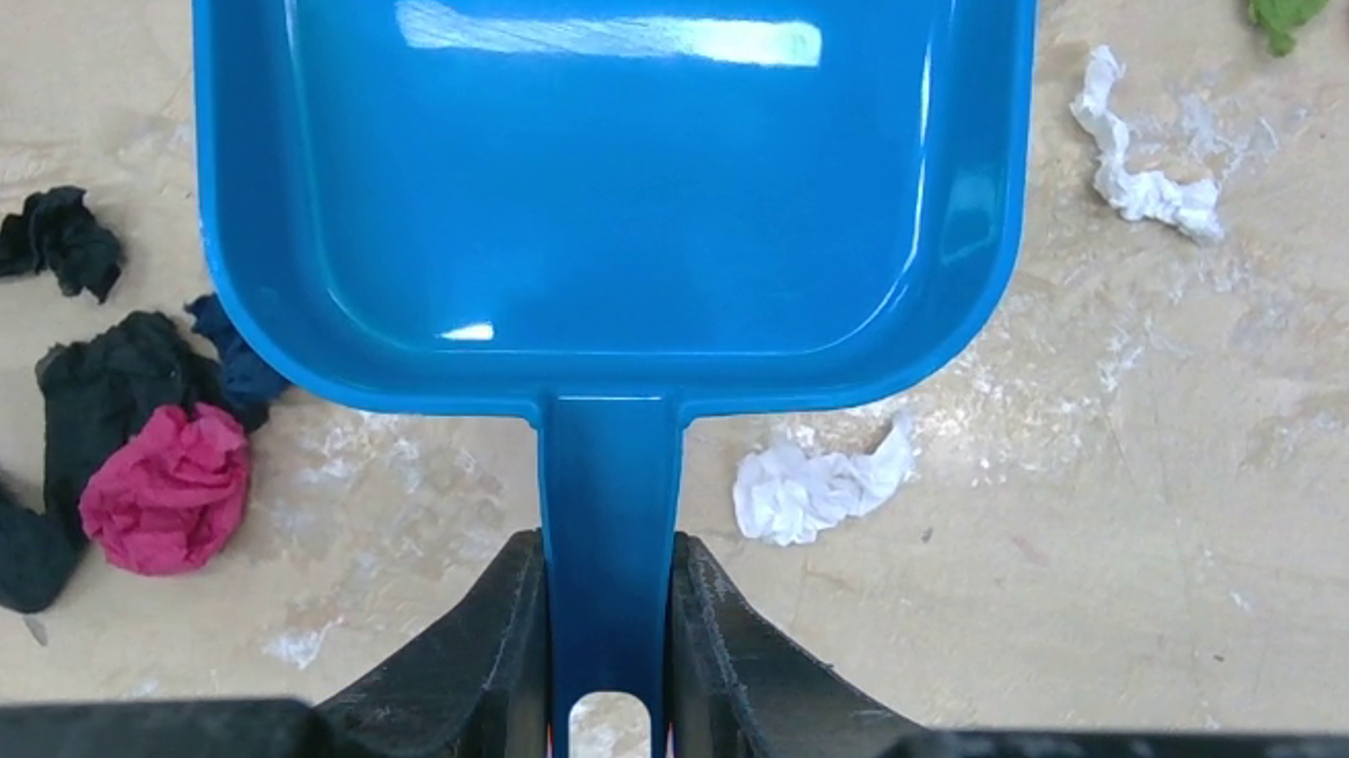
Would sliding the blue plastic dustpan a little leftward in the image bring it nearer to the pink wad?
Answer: yes
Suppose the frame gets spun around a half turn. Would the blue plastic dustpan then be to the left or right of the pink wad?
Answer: left
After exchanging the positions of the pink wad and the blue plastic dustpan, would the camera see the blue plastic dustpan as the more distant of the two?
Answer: yes
